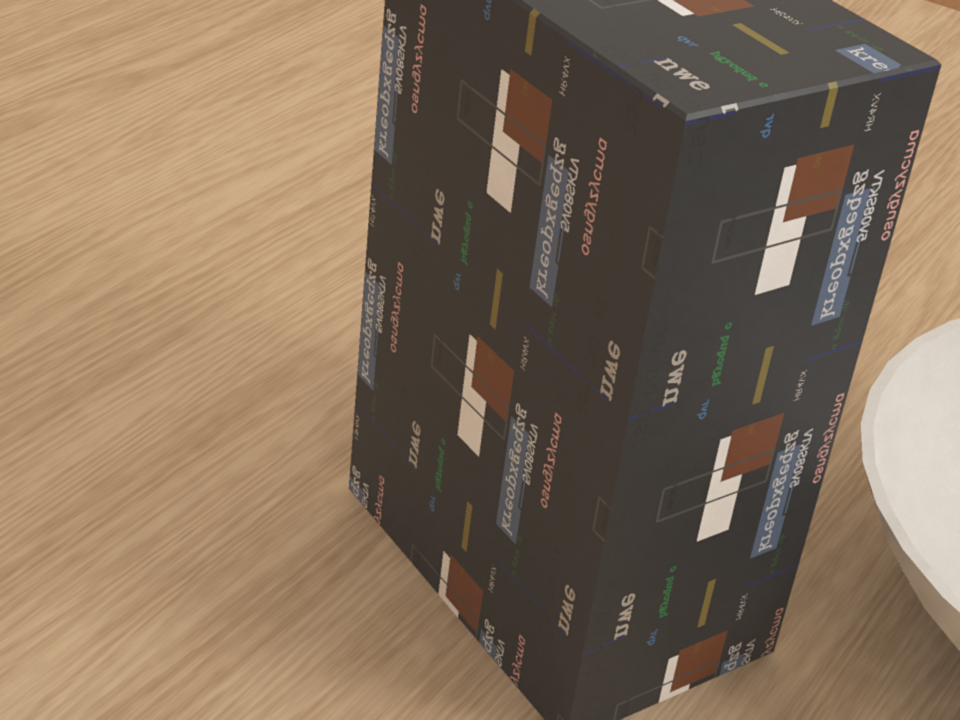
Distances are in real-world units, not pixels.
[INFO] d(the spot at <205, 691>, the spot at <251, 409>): 10.5 cm.
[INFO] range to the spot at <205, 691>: 36.8 cm.
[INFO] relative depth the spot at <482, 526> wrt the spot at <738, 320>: 5.7 cm.
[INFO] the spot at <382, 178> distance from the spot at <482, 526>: 8.2 cm.
